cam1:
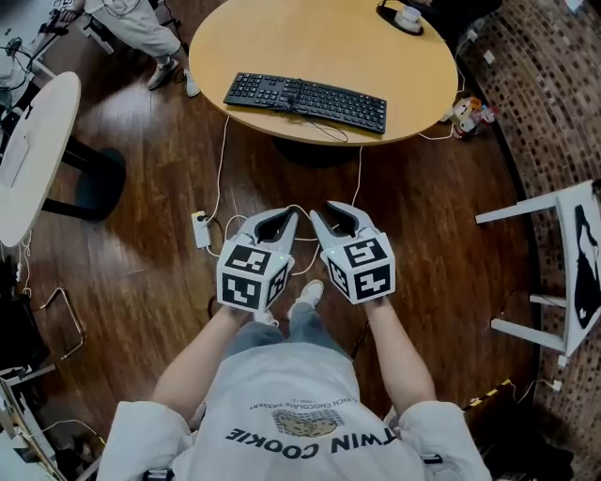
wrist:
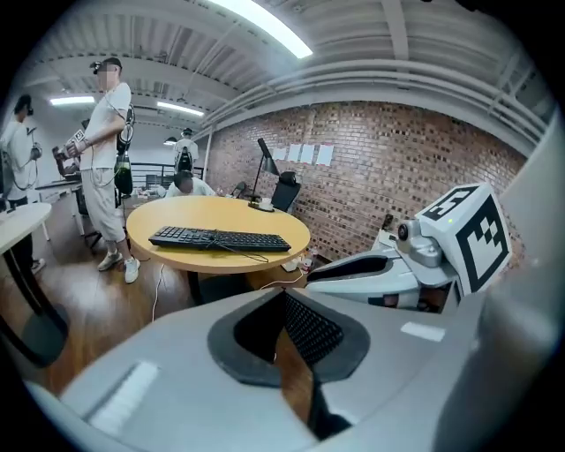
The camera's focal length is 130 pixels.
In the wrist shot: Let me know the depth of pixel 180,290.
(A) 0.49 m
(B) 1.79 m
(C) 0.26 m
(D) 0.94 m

D

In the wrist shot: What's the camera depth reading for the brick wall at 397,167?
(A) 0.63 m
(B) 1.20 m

B

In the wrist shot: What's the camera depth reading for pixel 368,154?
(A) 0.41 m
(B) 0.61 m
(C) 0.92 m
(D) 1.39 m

D

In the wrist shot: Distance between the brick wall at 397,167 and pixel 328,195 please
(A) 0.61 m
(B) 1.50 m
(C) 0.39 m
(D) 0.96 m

D

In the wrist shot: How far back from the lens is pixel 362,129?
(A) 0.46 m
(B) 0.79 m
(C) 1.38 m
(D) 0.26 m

C

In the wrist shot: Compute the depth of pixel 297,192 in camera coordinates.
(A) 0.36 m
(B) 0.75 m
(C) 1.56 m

C

